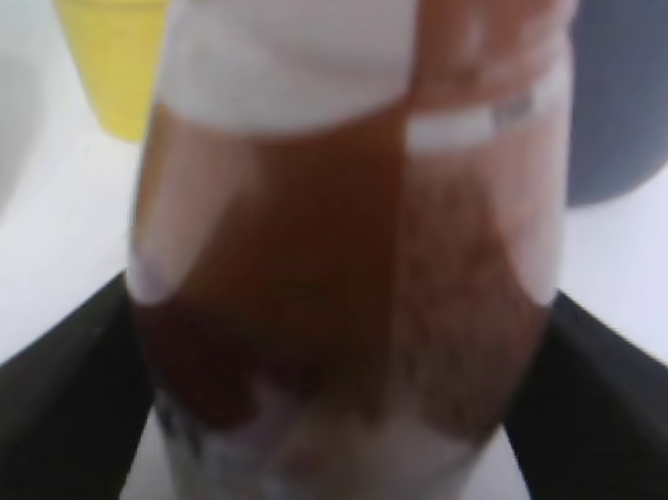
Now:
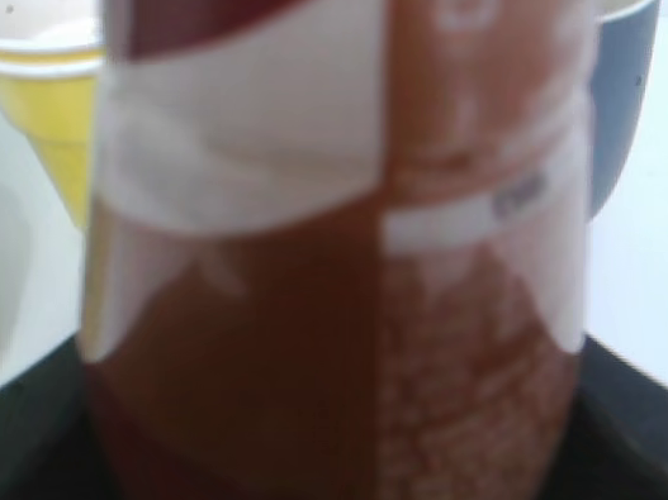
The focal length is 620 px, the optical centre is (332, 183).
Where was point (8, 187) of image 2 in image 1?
[28, 62]
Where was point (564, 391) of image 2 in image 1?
on the gripper
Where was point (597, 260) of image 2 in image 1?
[650, 230]
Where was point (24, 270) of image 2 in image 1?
[32, 144]
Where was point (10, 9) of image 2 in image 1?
out of view
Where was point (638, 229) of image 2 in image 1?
out of view
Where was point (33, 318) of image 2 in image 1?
[33, 192]
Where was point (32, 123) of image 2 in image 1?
out of view
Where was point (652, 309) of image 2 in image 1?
out of view
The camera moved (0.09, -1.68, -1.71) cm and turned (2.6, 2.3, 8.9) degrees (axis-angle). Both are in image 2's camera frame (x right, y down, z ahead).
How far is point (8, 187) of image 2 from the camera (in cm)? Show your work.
Same point in image 1: (28, 62)
Lens distortion: small
Corrected for the turn = (28, 62) rotated by (-2.6, -2.3, -8.9) degrees = (-15, 140)
Disparity in y = 140 − 187 = -47 px
Pixels from centre = 140 − 183 = -43 px
Depth = (focal length × move down − pixels from centre × move ahead) / disparity = (620 × (-1.68) − (-43) × (-1.71)) / (-47) = (-1041.6 − 73.53) / (-47) = -1115.13 / (-47) = 23.7 cm
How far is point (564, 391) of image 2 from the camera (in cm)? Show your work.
Same point in image 1: it moves with the camera, so can't triangulate
Depth by eye ≈ 7.6 cm
